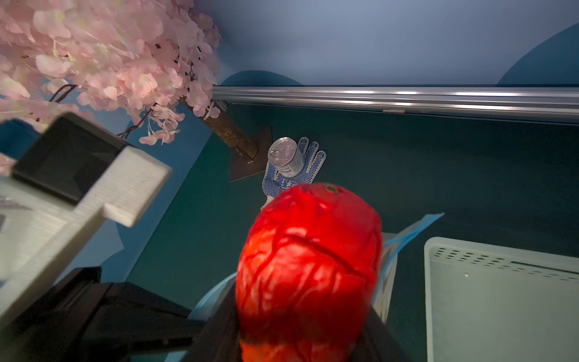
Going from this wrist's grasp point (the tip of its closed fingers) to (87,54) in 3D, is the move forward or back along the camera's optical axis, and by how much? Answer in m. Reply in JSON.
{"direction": "forward", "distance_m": 0.139}

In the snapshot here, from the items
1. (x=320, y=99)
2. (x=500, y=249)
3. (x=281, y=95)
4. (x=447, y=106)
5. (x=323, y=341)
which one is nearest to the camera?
(x=323, y=341)

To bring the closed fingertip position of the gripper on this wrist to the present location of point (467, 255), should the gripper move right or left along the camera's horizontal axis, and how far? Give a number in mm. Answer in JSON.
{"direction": "right", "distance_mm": 239}

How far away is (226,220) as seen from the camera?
0.544 m

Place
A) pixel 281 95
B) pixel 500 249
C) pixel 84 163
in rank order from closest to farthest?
pixel 84 163 → pixel 500 249 → pixel 281 95

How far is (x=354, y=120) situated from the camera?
0.522 metres

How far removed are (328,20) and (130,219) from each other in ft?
1.388

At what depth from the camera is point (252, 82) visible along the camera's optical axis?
63.9 cm

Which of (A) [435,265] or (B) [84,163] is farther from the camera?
(A) [435,265]

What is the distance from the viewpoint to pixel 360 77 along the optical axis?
1.497ft

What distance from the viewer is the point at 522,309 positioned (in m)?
0.269

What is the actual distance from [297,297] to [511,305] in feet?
1.282

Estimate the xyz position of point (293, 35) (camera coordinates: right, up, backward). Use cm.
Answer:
(0.7, 26.5, -43.2)

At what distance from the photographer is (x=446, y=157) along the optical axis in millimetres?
394

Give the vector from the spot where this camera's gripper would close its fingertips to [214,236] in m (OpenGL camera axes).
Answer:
(-0.200, -0.114, -0.441)

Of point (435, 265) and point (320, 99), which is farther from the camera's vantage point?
point (320, 99)

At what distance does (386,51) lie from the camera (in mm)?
385

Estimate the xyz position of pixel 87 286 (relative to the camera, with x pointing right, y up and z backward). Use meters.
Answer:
(-0.111, -0.060, -0.111)

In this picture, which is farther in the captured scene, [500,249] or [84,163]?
[500,249]

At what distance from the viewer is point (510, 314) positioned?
0.892 ft

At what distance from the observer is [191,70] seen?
1.160ft

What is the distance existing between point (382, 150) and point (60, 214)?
48.3 centimetres

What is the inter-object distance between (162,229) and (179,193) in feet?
0.370

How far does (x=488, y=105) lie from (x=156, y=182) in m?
0.472

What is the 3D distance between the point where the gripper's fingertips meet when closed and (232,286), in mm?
29

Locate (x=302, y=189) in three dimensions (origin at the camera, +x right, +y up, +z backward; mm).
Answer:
(5, -7, -74)
